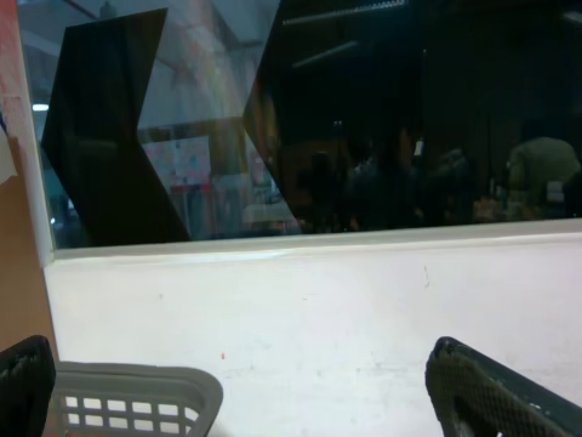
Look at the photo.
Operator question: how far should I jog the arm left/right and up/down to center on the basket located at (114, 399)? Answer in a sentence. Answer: The in-plane displacement between the gripper axis and the basket located at (114, 399) amounts to 14.7 centimetres to the left and 33.0 centimetres down.
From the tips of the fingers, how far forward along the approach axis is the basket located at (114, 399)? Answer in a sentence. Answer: The along-axis distance from the fingertips to the basket located at (114, 399) works out to 25.6 centimetres.
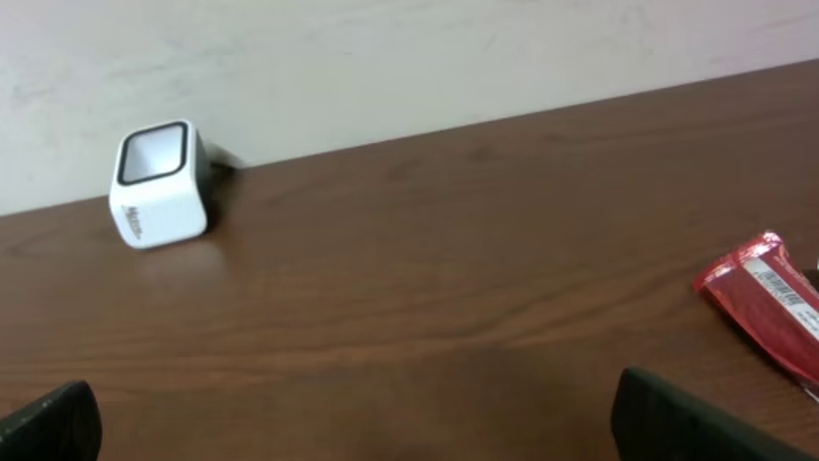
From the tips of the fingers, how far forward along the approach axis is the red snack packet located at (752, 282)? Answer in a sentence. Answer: The along-axis distance from the fingertips to the red snack packet located at (752, 282) works out to 16.5 centimetres.
